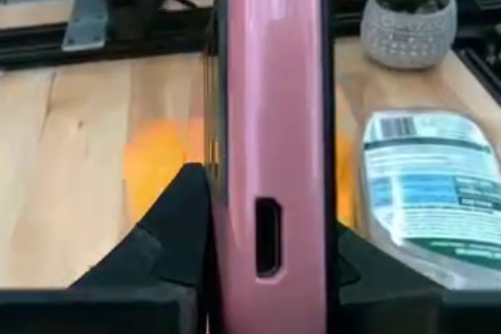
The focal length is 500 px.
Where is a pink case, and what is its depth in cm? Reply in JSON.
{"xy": [276, 167], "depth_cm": 6.3}
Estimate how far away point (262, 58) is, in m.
0.065
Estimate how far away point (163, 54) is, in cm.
59.1
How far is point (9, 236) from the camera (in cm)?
40.3
